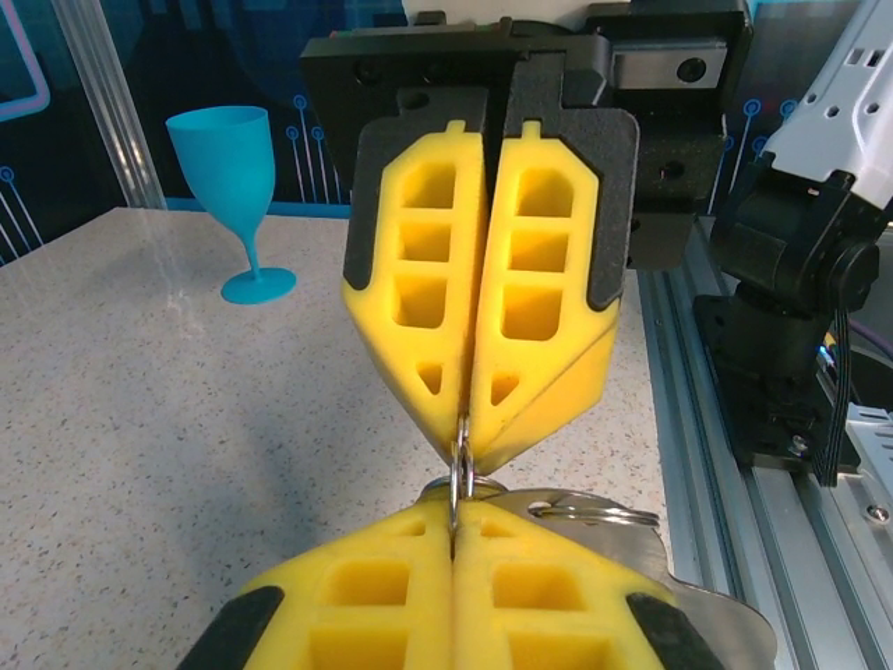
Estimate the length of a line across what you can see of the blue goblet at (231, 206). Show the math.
Physical span ≈ 18.3 cm
Edge pixels: (214, 106), (249, 304)
Apparent span = √((249 − 214)² + (304 − 106)²) = 201 px
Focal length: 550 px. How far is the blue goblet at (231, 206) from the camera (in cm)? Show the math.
Distance from the camera = focal length × physical span ÷ apparent span = 550 × 18.3 ÷ 201 = 50.1 cm
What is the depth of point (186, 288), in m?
0.558
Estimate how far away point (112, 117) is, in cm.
73.4
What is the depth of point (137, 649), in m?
0.257
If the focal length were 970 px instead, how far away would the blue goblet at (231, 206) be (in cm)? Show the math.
Distance from the camera = focal length × physical span ÷ apparent span = 970 × 18.3 ÷ 201 = 88.3 cm
